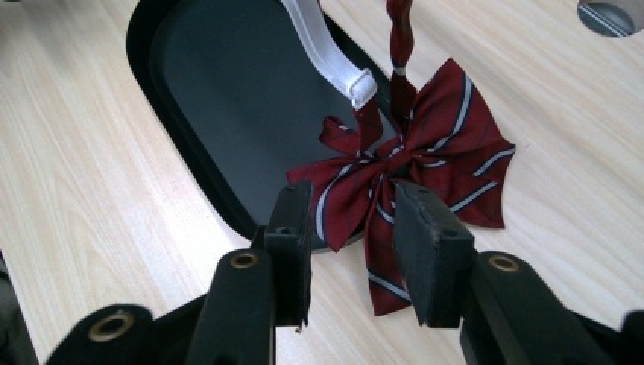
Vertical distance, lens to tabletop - 0.242 m
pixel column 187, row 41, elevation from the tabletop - 0.000 m
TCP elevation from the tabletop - 0.132 m
